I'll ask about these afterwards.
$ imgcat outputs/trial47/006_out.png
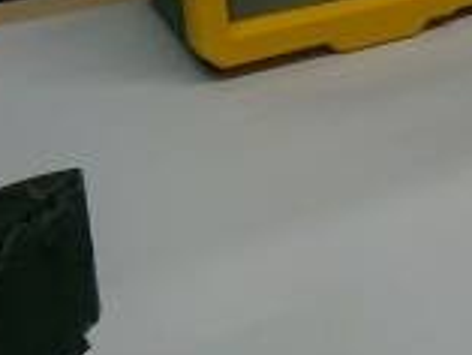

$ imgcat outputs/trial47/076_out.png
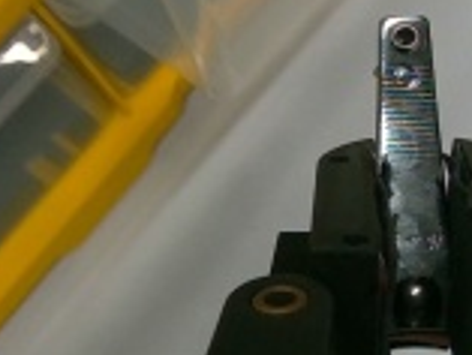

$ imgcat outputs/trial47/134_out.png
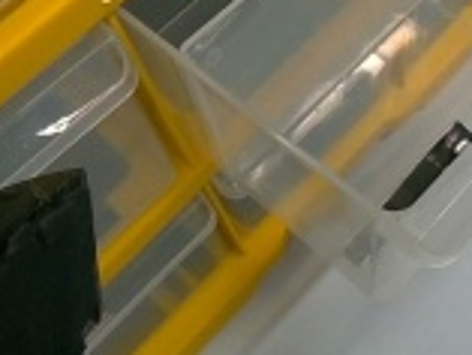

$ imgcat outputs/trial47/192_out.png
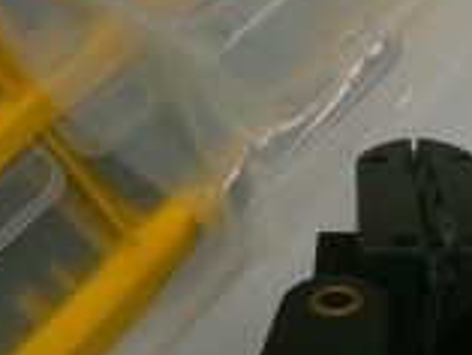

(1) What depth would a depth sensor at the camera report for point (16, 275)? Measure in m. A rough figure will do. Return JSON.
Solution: {"estimate_m": 0.22}
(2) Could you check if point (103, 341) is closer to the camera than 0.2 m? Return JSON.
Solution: {"estimate": false}
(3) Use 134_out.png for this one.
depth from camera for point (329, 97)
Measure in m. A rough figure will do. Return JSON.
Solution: {"estimate_m": 0.26}
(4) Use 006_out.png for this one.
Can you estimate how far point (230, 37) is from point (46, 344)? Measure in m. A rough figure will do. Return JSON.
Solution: {"estimate_m": 0.26}
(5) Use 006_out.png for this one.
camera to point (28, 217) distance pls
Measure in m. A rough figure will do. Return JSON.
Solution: {"estimate_m": 0.08}
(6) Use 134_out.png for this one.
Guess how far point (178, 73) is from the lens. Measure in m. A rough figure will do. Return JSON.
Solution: {"estimate_m": 0.16}
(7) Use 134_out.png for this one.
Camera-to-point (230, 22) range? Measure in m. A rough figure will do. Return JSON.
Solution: {"estimate_m": 0.17}
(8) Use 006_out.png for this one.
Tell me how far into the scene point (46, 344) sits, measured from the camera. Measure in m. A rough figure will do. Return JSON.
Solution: {"estimate_m": 0.09}
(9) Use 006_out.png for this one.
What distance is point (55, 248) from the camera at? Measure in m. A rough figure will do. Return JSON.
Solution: {"estimate_m": 0.09}
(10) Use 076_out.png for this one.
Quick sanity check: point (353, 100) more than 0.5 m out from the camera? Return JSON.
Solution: {"estimate": false}
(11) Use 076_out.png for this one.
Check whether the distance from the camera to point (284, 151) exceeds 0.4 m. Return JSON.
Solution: {"estimate": false}
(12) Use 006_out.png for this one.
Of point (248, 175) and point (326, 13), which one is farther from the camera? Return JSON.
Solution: {"estimate": "point (326, 13)"}
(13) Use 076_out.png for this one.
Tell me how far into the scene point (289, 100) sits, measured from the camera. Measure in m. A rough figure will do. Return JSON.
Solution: {"estimate_m": 0.31}
